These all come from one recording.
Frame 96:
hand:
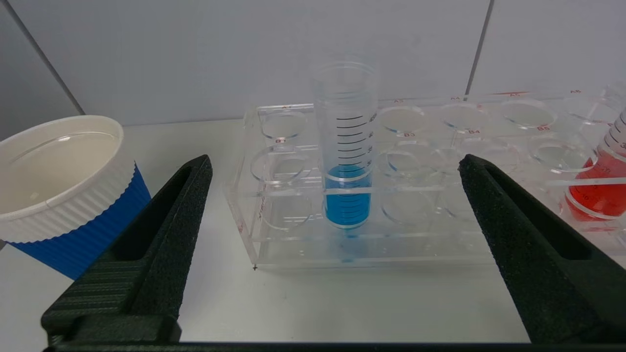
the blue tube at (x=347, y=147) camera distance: 0.147 m
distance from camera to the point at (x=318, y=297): 0.202 m
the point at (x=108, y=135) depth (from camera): 0.190 m
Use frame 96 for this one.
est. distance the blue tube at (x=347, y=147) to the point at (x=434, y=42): 0.191 m
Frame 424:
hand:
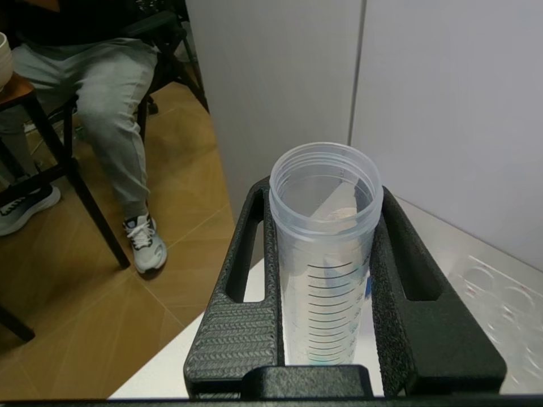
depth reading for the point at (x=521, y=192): 0.394 m
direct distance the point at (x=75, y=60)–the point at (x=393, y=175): 1.261 m
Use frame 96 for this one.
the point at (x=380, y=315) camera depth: 0.189 m
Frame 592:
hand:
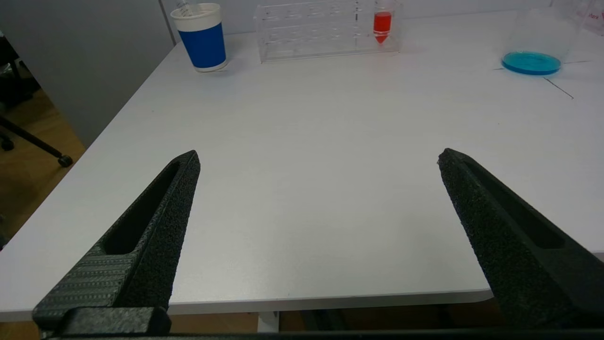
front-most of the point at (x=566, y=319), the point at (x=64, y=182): the point at (x=566, y=319)
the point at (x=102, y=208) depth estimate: 0.302 m
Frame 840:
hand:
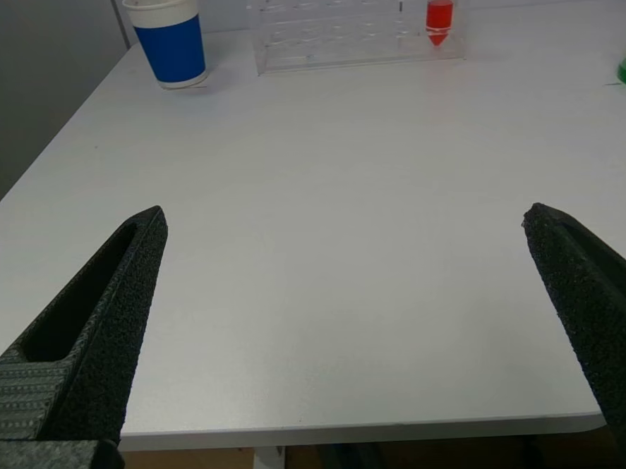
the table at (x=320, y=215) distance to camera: 0.332 m
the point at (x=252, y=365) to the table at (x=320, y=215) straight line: 0.126 m
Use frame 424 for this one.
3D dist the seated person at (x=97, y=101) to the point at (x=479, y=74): 1.125 m
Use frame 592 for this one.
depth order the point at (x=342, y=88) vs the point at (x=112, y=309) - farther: the point at (x=342, y=88)
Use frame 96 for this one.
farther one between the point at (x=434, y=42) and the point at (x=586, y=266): the point at (x=434, y=42)
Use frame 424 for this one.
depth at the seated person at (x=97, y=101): 1.168 m
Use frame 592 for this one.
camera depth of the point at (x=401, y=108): 0.383 m
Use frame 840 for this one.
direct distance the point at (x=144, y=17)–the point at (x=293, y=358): 0.405 m
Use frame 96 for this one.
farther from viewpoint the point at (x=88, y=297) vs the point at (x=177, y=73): the point at (x=177, y=73)
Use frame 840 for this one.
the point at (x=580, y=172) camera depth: 0.340 m
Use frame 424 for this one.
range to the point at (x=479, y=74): 0.358 m
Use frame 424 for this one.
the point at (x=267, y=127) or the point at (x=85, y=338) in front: the point at (x=267, y=127)
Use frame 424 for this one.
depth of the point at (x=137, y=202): 1.378 m
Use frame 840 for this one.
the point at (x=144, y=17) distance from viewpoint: 0.471 m
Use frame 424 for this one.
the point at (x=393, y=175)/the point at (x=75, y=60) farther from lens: the point at (x=75, y=60)
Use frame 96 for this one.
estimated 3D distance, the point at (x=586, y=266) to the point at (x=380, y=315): 0.137 m
